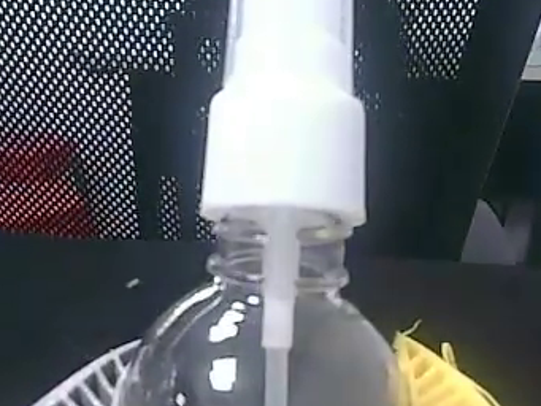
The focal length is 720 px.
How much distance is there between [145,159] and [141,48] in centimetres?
6.3

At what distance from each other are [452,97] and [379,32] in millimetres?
49

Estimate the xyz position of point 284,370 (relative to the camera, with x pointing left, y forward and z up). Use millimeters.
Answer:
(-2, 99, -23)

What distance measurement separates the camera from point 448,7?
0.32 meters

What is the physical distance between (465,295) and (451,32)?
13.8cm

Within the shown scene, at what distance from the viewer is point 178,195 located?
39.4 centimetres

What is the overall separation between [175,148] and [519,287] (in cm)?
19.9

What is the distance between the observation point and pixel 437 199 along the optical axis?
37.8 cm

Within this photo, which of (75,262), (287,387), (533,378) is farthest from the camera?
(75,262)

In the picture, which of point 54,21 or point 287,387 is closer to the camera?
point 287,387

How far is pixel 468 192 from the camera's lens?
1.227 ft

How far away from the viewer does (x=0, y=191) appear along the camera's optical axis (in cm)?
40.6

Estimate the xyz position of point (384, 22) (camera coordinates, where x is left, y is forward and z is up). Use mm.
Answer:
(-50, 318, 79)

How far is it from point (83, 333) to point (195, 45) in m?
0.14

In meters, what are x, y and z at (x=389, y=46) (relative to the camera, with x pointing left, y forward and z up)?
(-0.053, 0.325, 0.070)

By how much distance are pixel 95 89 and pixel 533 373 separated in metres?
0.24

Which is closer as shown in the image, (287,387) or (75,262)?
(287,387)

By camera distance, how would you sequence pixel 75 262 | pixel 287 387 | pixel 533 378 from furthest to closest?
pixel 75 262, pixel 533 378, pixel 287 387

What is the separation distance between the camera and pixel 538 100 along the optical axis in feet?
4.48

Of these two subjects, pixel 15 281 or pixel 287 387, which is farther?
pixel 15 281

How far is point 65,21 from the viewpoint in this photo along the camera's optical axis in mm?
340

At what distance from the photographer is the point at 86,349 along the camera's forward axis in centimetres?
31.7

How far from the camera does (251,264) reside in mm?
104
